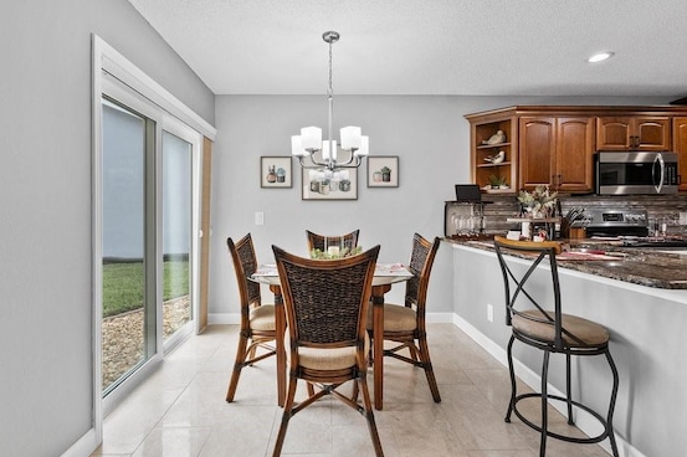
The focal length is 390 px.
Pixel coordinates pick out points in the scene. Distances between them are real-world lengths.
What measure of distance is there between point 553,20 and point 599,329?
6.54 ft

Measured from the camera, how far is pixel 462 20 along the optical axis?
102 inches

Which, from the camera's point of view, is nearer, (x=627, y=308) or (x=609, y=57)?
(x=627, y=308)

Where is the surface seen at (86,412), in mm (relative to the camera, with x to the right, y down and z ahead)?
(-1275, 912, 1924)

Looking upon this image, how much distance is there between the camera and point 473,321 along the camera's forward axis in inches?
148

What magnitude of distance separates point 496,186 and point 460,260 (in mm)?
888

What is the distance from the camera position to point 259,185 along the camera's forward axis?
4210 mm

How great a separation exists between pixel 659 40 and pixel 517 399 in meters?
2.79

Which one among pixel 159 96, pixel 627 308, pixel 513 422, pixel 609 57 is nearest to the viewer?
pixel 627 308

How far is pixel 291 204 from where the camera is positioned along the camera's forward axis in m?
4.23

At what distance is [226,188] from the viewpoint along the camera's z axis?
418 centimetres

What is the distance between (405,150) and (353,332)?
2.83m

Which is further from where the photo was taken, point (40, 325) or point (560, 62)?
point (560, 62)

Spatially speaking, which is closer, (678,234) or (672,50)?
(672,50)

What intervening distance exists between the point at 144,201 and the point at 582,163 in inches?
164

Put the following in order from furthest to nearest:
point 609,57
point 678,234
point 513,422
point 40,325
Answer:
point 678,234, point 609,57, point 513,422, point 40,325

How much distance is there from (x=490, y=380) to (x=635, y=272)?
4.53ft

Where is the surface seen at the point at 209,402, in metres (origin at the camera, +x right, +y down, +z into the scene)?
(-0.84, 1.08, 2.44)

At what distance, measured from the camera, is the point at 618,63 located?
3397 millimetres

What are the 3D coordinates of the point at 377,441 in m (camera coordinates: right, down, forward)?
(0.16, 1.01, 1.88)

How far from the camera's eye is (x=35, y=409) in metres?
1.57

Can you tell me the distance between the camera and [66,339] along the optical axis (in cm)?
177

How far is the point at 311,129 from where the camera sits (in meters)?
2.63
